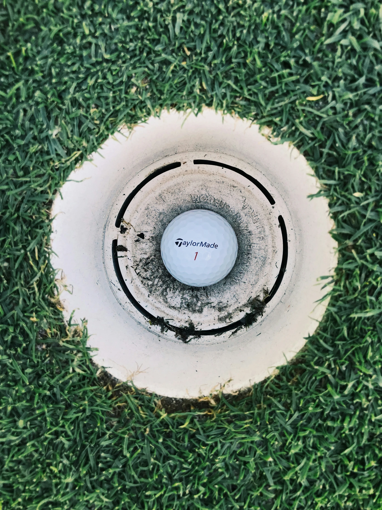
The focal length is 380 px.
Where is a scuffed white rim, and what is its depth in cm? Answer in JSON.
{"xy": [145, 343], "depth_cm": 17.4}
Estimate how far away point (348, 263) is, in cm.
14.6
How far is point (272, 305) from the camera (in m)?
0.181
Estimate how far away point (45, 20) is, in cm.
14.3
